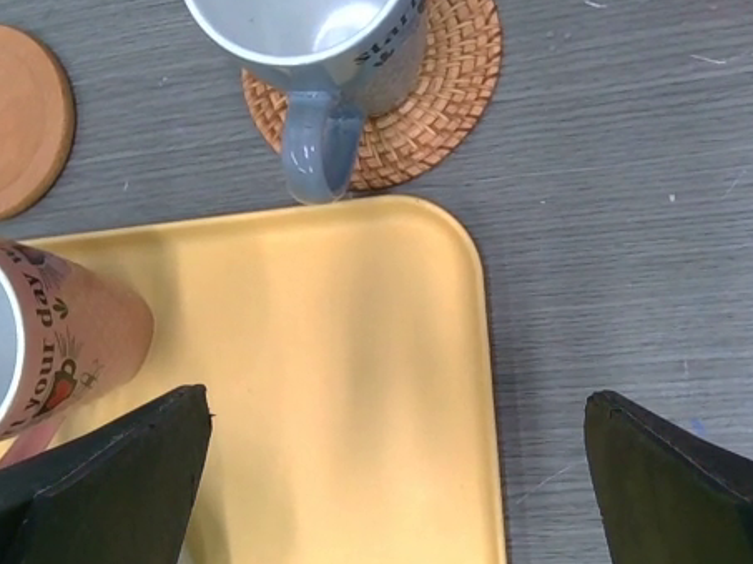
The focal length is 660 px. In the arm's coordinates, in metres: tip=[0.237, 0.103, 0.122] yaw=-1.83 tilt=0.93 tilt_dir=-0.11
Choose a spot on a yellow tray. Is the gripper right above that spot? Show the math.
Yellow tray: pixel (348, 526)
Spot straight below the gripper: (453, 383)
Offset right in the image ≈ -0.042 m
Offset up in the image ≈ -0.059 m
Image right, in the arm's axes = (cos(yaw), sin(yaw)) = (cos(-1.83), sin(-1.83)) = (-0.256, -0.967)
Image up, in the arm's axes = (-sin(yaw), cos(yaw)) = (0.967, -0.256)
Move = offset right × image right + offset up × image up = -0.042 × (-0.256, -0.967) + (-0.059) × (0.967, -0.256) = (-0.046, 0.056) m
New position = tip + move = (0.237, 0.103) + (-0.046, 0.056) = (0.191, 0.159) m
Distance to move = √((-0.046)² + 0.056²) = 0.072 m
Lined up (within 0.02 m)? 0.072 ≥ 0.02, so no
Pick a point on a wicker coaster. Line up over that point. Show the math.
Wicker coaster: pixel (406, 142)
Spot straight below the gripper: (453, 383)
Offset right in the image ≈ -0.018 m
Offset up in the image ≈ 0.095 m
Image right, in the arm's axes = (cos(yaw), sin(yaw)) = (cos(-1.83), sin(-1.83)) = (-0.256, -0.967)
Image up, in the arm's axes = (-sin(yaw), cos(yaw)) = (0.967, -0.256)
Move = offset right × image right + offset up × image up = -0.018 × (-0.256, -0.967) + 0.095 × (0.967, -0.256) = (0.096, -0.007) m
New position = tip + move = (0.237, 0.103) + (0.096, -0.007) = (0.333, 0.096) m
Distance to move = √(0.096² + (-0.007)²) = 0.096 m
Lined up to begin with (within 0.02 m)? 0.096 ≥ 0.02, so no
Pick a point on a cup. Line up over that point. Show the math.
Cup: pixel (318, 2)
Spot straight below the gripper: (453, 383)
Offset right in the image ≈ -0.047 m
Offset up in the image ≈ 0.144 m
Image right, in the arm's axes = (cos(yaw), sin(yaw)) = (cos(-1.83), sin(-1.83)) = (-0.256, -0.967)
Image up, in the arm's axes = (-sin(yaw), cos(yaw)) = (0.967, -0.256)
Move = offset right × image right + offset up × image up = -0.047 × (-0.256, -0.967) + 0.144 × (0.967, -0.256) = (0.151, 0.009) m
New position = tip + move = (0.237, 0.103) + (0.151, 0.009) = (0.388, 0.112) m
Distance to move = √(0.151² + 0.009²) = 0.151 m
Lined up to begin with (within 0.02 m)? 0.151 ≥ 0.02, so no
